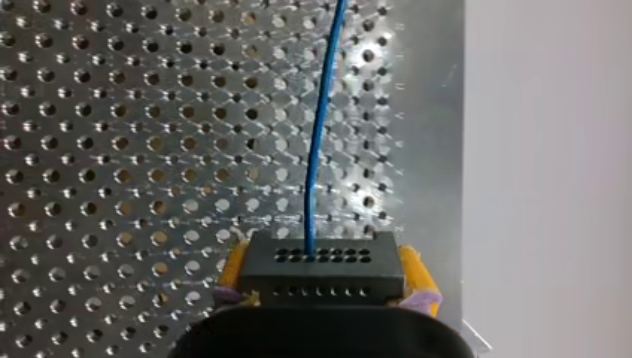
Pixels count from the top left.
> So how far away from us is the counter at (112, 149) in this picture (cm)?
I'd estimate 27.8 centimeters.
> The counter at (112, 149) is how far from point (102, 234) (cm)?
5.3 centimeters
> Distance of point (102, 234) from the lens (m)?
Roughly 0.280 meters from the viewpoint.
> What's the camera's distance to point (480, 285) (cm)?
Roughly 34.9 centimeters.
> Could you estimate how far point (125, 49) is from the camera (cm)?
Looks like 27.6 centimeters.
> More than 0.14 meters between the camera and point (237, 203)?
Yes
